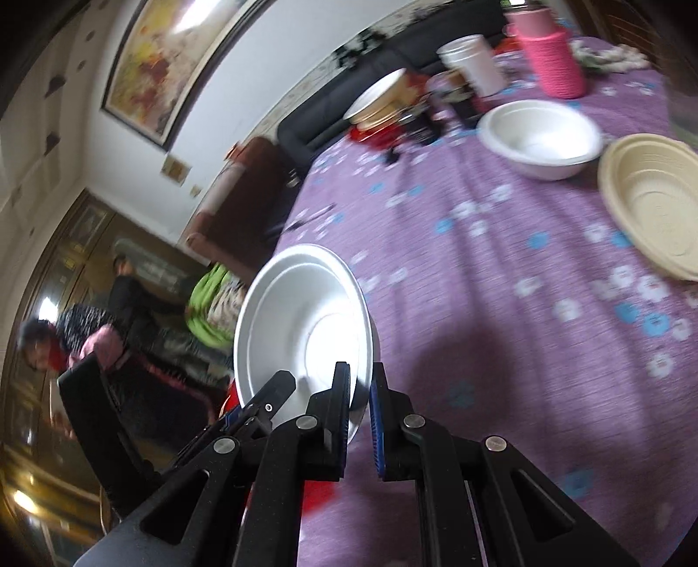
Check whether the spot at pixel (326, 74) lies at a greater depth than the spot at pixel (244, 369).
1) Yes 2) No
1) Yes
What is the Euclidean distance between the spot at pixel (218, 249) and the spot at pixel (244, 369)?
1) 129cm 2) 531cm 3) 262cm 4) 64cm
1) 129cm
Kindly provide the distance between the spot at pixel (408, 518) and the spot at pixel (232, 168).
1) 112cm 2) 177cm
2) 177cm
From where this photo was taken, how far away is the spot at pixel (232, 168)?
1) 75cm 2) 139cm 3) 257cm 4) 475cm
2) 139cm
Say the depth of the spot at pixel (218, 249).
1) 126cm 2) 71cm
1) 126cm
